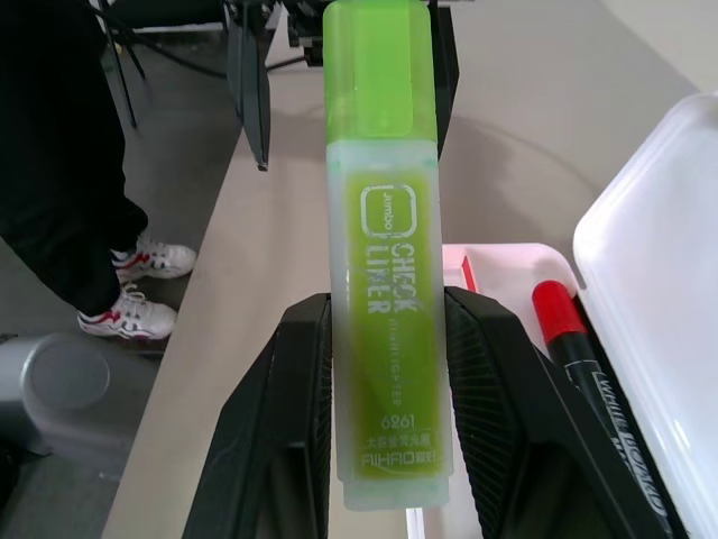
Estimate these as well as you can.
Of the spot at [248, 76] and the spot at [339, 204], the more remote from the camera is the spot at [248, 76].
Of the spot at [469, 411] and the spot at [563, 303], the one with the larger depth is the spot at [563, 303].
The distance from the camera to the lime-green highlighter @ [384, 248] is 9.0 cm.
